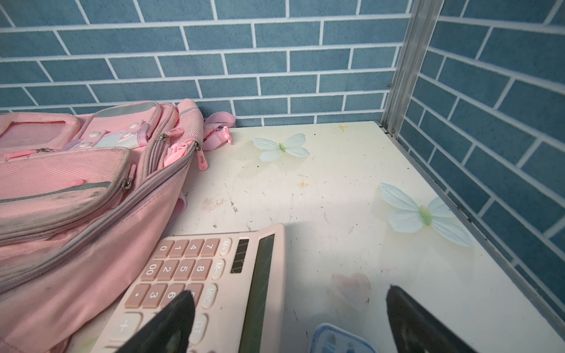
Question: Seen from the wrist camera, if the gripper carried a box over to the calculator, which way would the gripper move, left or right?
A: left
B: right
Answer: A

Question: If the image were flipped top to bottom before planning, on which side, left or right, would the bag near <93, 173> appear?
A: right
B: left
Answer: B

